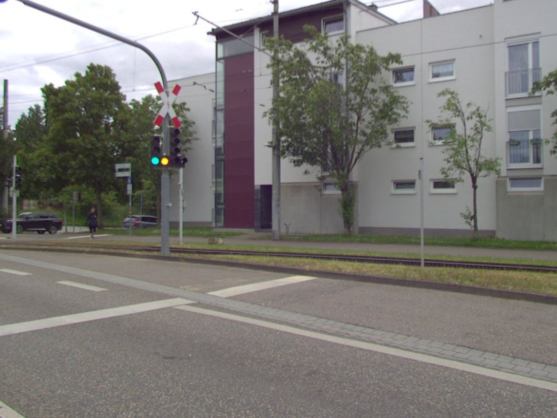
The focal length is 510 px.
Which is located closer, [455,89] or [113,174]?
[455,89]

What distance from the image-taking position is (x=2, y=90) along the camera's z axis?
42.3 meters

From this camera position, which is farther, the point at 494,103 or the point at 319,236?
the point at 319,236

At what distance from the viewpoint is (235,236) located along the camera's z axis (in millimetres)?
25945

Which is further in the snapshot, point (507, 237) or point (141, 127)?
point (141, 127)

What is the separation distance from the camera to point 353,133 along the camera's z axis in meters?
22.2

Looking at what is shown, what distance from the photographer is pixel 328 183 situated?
80.9ft

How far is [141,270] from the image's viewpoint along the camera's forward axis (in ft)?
38.6

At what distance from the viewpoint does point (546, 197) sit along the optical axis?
758 inches

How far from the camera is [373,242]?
20684 millimetres

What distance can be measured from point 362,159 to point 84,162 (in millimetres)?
16280

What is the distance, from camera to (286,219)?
84.5ft

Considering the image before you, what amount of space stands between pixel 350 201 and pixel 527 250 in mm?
7593

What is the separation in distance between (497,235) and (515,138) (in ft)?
12.6

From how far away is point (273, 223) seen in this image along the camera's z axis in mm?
27731

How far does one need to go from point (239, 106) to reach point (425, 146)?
34.2 ft

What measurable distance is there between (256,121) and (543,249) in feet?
49.8

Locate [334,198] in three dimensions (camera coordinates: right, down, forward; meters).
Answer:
(2.68, -0.47, 24.28)

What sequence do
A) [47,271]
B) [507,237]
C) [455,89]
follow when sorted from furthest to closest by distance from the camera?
1. [455,89]
2. [507,237]
3. [47,271]

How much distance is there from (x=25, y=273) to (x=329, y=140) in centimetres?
1307

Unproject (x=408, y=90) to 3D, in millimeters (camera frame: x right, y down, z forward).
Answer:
(5892, -5181, 22771)

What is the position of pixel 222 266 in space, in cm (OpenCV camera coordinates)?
(-129, 128, 1190)

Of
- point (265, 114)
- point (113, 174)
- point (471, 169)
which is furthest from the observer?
point (113, 174)
